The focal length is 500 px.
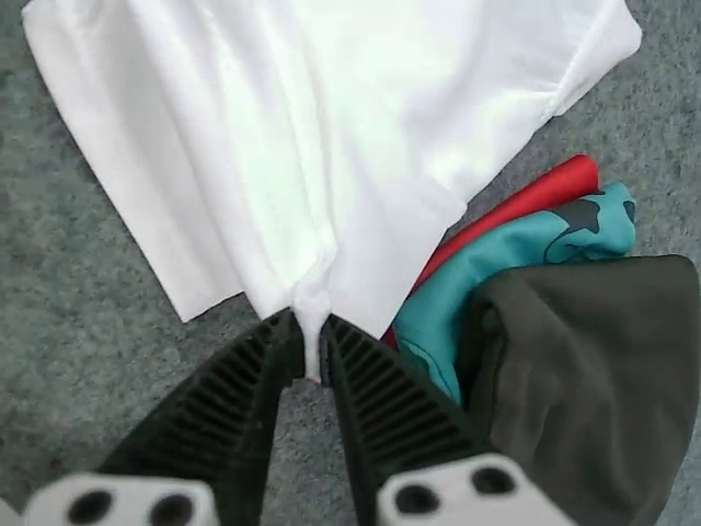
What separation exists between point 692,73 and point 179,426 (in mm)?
300

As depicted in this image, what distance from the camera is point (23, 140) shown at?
149 millimetres

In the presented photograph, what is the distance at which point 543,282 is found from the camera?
0.200 metres

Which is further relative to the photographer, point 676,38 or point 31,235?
point 676,38

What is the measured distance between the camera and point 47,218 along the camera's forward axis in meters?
0.156

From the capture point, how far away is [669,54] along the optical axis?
0.249 meters

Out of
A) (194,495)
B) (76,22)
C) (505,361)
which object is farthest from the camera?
(505,361)

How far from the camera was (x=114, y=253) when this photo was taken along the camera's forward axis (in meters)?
0.166

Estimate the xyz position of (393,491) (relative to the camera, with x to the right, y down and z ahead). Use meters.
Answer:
(0.007, 0.035, 0.074)

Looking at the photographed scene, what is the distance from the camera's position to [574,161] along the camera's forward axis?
0.745 ft

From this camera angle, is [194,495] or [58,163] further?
[58,163]

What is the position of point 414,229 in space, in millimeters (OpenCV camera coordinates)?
(26, -10, 185)

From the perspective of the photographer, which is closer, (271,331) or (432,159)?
(271,331)

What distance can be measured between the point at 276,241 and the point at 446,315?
7.0 cm

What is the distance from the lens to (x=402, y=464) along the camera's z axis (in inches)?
3.26

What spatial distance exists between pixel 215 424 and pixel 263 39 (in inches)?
4.57

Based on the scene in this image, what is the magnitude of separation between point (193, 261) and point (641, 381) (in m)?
0.210

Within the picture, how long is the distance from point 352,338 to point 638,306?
17.1 centimetres

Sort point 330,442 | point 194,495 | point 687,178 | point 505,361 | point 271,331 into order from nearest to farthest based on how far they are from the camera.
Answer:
point 194,495
point 271,331
point 505,361
point 330,442
point 687,178

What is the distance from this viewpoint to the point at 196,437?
8.8cm

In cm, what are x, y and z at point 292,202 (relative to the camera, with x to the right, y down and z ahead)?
(-1.7, -1.7, 16.1)

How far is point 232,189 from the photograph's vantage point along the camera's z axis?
15.2 cm

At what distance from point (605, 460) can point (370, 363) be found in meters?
0.177
